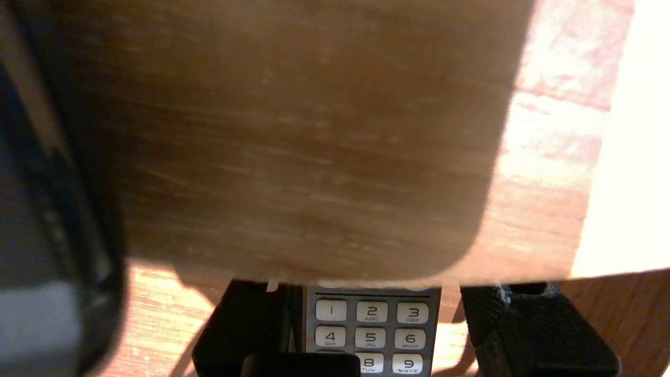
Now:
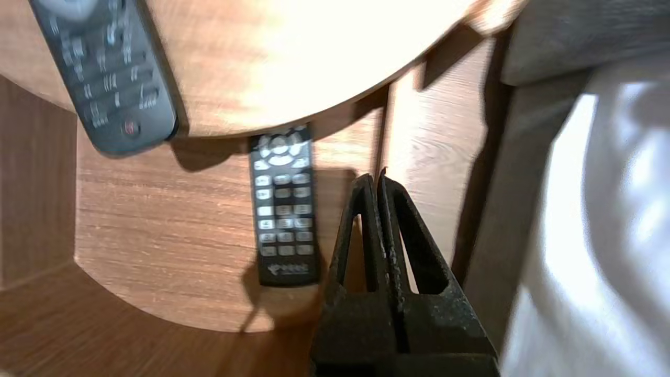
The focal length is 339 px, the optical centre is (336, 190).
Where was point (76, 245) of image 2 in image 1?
out of view
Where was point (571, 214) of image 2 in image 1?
out of view
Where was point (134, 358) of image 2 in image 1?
out of view
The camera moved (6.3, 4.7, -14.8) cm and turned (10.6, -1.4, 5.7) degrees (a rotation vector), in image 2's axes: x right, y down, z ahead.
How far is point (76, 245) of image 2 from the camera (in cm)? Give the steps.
Same point in image 1: out of view, so can't triangulate
Depth by eye ≈ 29.0 cm
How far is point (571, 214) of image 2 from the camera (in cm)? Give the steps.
Same point in image 1: out of view, so can't triangulate
Depth by eye ≈ 43.3 cm
